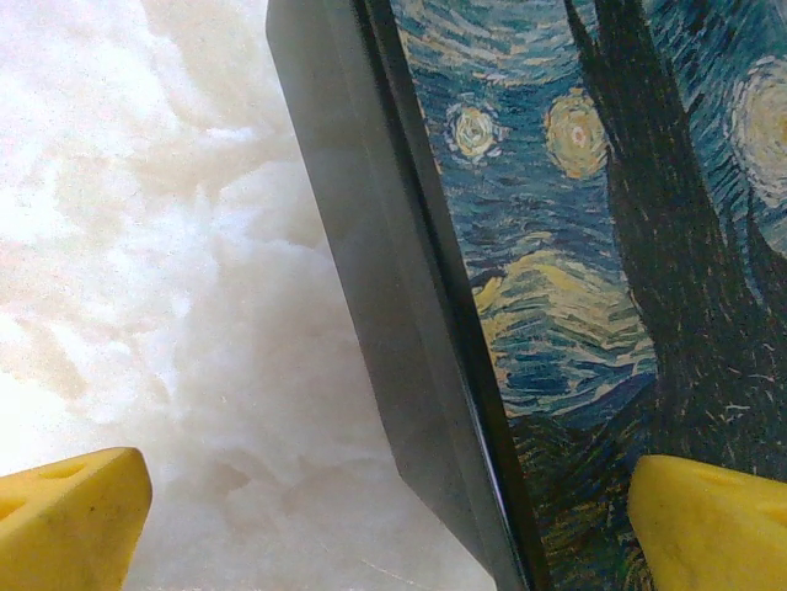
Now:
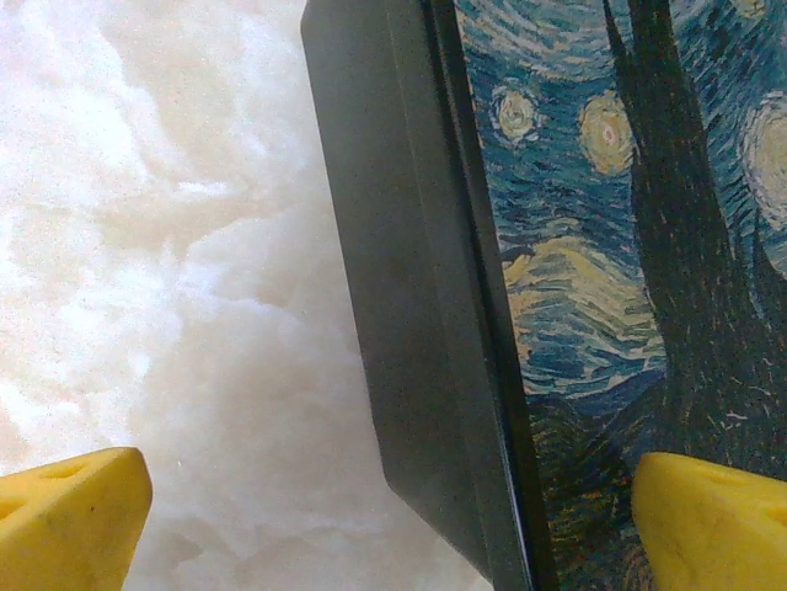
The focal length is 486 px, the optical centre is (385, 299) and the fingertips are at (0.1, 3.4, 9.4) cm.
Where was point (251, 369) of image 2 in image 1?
[287, 308]
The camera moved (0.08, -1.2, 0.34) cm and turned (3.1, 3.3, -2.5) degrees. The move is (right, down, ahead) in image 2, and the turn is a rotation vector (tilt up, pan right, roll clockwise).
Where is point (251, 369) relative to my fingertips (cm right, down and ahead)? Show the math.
Match in image 1: (287, 308)
Lens distortion: small
Corrected for the turn = (287, 308) rotated by (-3.1, -3.3, 2.5) degrees = (256, 330)
Parallax in y = 330 - 369 = -39 px
Pixels from centre = 330 - 299 = 31 px
Depth = (focal length * move down - pixels from centre * move ahead) / parallax = (486 * (-1.2) - 31 * 0.34) / (-39) = (-583.2 - 10.54) / (-39) = -593.74 / (-39) = 15.2 cm
Right of the camera = (x - centre x) * depth / focal length = (251 - 385) * 15.2 / 486 = -4.2 cm
Down from the camera = (y - centre y) * depth / focal length = (369 - 299) * 15.2 / 486 = 2.2 cm
From the fingertips = (right, down, depth) - fingertips = (-4.2, 2.2, 15.2) - (0.1, 3.4, 9.4) = (-4.3, -1.2, 5.8) cm
If I closed now, would that point be between the fingertips? no
